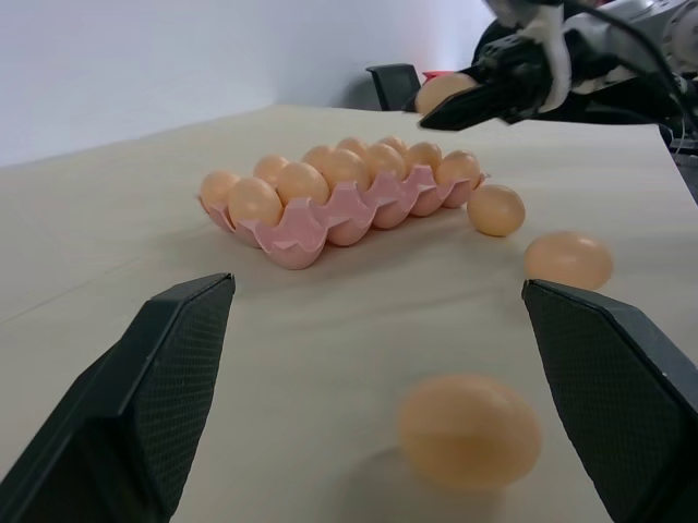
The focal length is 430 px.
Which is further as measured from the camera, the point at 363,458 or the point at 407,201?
the point at 407,201

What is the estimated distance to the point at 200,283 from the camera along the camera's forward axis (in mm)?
89

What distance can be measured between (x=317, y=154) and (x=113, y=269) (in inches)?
7.21

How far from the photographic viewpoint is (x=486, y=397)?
0.14 meters

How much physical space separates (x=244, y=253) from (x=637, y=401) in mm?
290

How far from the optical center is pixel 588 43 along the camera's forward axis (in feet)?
1.06

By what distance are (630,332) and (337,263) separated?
0.24 meters

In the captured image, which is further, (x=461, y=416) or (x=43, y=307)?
(x=43, y=307)

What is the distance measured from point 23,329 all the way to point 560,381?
0.907ft

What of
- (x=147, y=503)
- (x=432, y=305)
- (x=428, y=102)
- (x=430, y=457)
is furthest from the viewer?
(x=428, y=102)

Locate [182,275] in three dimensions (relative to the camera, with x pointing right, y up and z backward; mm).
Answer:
(-114, -8, -298)

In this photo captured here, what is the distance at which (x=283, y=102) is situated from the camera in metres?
0.94

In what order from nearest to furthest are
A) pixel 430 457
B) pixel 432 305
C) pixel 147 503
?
pixel 147 503, pixel 430 457, pixel 432 305

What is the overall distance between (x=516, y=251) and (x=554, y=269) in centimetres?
7.6

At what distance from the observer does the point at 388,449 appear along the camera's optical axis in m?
0.16

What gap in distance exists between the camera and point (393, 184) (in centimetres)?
33.5

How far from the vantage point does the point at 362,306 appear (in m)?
0.26

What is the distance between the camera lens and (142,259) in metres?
0.32

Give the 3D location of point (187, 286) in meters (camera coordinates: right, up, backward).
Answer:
(-0.033, -0.005, -0.087)

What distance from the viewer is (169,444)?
6.6 cm

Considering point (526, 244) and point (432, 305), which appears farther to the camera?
point (526, 244)

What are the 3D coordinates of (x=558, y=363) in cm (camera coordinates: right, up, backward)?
(4.3, -2.0, -8.6)
